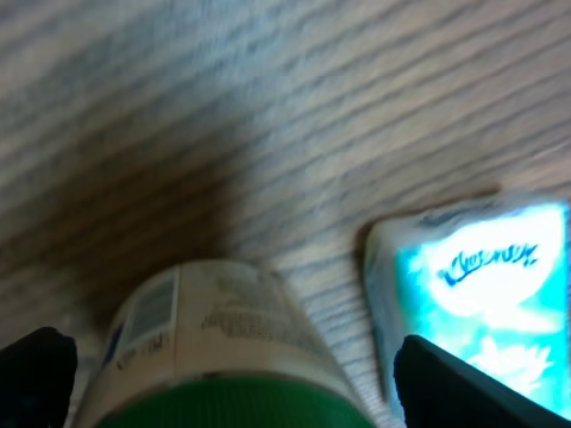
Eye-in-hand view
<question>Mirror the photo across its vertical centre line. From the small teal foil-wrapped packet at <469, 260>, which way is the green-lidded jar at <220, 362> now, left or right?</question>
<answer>Right.</answer>
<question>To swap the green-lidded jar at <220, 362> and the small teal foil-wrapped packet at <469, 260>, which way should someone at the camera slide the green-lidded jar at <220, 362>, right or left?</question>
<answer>Right.</answer>
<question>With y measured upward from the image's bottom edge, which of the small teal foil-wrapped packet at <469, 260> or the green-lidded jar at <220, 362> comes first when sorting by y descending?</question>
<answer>The small teal foil-wrapped packet.</answer>
